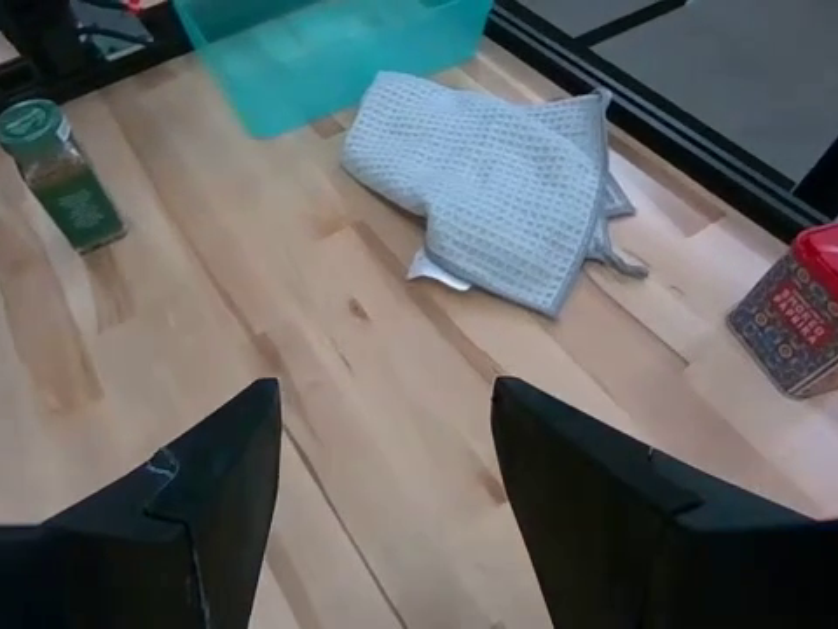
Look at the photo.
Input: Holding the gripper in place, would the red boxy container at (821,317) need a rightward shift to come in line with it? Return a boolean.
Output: false
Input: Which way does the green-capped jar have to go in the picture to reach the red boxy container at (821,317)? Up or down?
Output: down
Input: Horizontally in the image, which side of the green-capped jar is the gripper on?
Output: right
